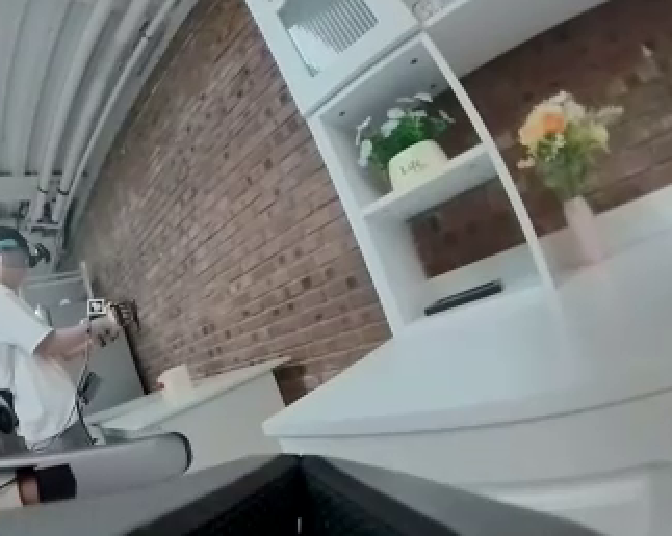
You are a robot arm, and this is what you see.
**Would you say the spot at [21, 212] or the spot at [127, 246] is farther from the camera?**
the spot at [21, 212]

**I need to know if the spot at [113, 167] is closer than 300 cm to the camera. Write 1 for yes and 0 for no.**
1

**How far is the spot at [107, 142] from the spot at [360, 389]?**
251 cm

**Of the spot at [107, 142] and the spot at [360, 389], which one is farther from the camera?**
the spot at [107, 142]

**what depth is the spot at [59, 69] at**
143 cm

